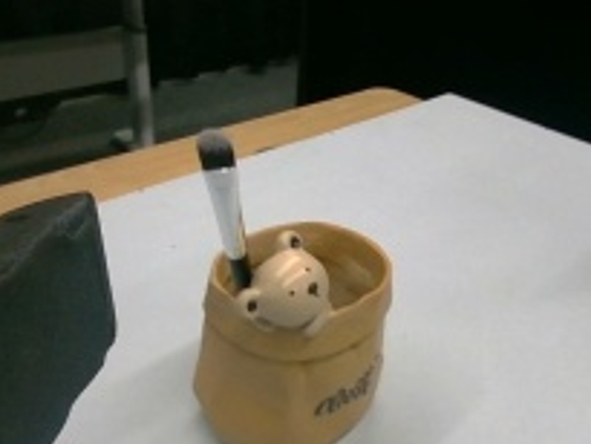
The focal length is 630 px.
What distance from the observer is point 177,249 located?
1.354 ft

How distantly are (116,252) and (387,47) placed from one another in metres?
1.081

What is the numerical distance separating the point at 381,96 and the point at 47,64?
127.3 cm

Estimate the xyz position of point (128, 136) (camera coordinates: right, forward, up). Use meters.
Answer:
(-0.520, 2.067, 0.268)

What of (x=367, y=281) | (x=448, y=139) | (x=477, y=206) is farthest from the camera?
(x=448, y=139)

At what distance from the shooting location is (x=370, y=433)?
286mm

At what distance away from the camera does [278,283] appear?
21.6 cm

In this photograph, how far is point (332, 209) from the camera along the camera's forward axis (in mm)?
472

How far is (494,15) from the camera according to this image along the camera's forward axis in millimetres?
1107

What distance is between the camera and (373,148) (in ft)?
1.874

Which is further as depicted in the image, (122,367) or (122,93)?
(122,93)

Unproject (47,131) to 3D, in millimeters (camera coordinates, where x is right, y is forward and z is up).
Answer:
(-785, 2124, 290)

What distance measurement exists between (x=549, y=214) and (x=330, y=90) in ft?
3.760

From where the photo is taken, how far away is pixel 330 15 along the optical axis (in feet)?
4.919

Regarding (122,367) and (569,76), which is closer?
(122,367)

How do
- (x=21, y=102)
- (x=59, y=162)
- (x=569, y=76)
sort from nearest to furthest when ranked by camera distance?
(x=569, y=76) < (x=59, y=162) < (x=21, y=102)

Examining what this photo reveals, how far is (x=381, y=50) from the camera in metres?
1.381

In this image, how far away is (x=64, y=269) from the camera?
0.081 metres

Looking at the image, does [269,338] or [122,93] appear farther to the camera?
[122,93]

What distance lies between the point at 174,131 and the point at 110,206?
1729 millimetres

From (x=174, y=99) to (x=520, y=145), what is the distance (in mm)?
1966

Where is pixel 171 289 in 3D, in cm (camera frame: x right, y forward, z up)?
(-7.1, 37.7, -4.0)

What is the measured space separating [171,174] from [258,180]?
0.262 ft
